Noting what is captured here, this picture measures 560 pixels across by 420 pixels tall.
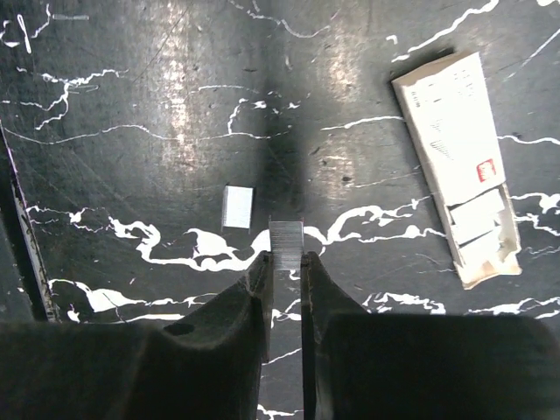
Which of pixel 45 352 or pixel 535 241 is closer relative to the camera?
pixel 45 352

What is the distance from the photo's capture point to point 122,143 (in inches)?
6.38

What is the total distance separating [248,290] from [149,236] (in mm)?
95

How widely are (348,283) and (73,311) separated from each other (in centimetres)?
14.0

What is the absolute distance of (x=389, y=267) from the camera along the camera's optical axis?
0.622ft

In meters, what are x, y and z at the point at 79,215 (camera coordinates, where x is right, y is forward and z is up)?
(-0.090, 0.176, -0.003)

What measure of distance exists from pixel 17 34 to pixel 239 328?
0.468ft

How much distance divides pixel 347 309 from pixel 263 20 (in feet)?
0.370

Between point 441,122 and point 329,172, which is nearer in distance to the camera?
point 441,122

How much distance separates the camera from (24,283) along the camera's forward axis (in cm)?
19.2

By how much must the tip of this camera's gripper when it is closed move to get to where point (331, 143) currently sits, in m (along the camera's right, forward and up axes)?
(0.019, 0.014, 0.048)

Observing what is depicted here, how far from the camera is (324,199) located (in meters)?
0.174

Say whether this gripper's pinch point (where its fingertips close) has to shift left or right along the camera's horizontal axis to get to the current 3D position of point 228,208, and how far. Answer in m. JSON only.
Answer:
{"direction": "left", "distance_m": 0.026}

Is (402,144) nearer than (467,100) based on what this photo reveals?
No

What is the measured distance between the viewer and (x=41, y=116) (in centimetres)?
15.7

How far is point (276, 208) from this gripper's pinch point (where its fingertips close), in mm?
33

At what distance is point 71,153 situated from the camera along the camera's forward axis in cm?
16.4

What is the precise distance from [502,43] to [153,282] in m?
0.189

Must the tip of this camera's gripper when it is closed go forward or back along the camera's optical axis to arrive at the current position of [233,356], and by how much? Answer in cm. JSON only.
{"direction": "back", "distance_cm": 8.7}

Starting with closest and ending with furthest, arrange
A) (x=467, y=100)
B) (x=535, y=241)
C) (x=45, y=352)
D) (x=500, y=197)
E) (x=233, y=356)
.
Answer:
(x=45, y=352), (x=233, y=356), (x=467, y=100), (x=500, y=197), (x=535, y=241)

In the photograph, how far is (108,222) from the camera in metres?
0.177

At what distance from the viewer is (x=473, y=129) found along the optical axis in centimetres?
14.1

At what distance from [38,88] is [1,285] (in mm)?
101

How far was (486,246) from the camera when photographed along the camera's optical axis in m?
0.176

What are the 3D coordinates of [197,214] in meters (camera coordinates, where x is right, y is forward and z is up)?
(-0.037, 0.176, -0.002)

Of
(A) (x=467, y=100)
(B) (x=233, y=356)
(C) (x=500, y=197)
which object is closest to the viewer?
(B) (x=233, y=356)

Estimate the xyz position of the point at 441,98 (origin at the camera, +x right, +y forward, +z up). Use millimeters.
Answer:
(59, 135, 41)
